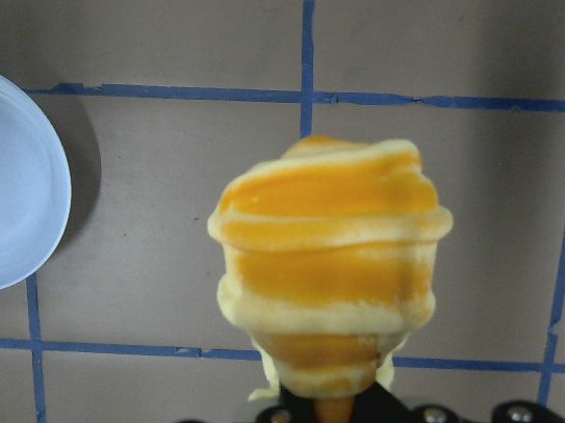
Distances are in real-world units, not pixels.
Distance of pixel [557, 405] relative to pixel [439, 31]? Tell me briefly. The distance is about 14.5 inches.
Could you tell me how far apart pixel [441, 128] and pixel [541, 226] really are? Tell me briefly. Roughly 5.0 inches.
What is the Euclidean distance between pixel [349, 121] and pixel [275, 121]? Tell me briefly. Roughly 2.5 inches in a straight line.
